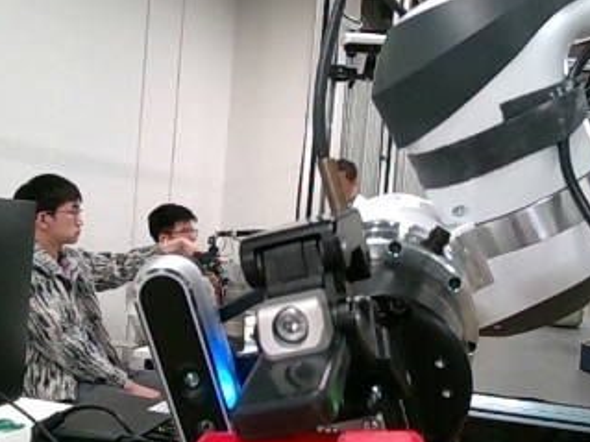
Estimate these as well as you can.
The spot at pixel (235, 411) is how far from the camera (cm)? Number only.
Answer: 14.5
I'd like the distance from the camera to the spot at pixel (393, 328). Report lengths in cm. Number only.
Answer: 27.1
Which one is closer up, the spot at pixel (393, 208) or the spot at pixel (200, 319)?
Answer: spot at pixel (200, 319)
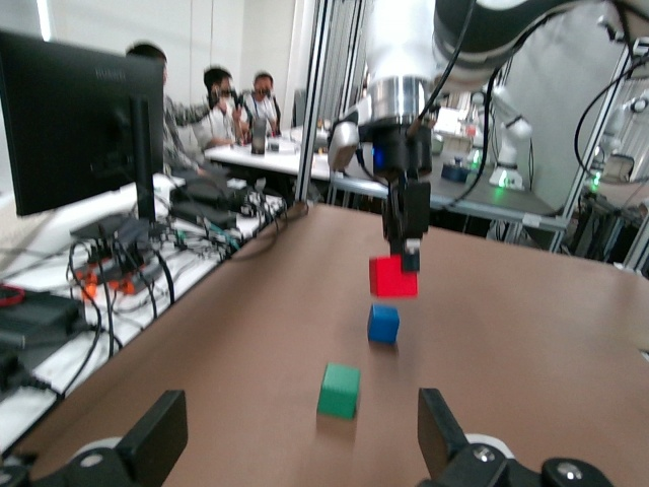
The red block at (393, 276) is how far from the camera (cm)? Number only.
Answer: 49.3
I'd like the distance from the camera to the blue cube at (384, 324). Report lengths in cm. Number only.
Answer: 70.1
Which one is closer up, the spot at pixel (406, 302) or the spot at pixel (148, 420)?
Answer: spot at pixel (148, 420)
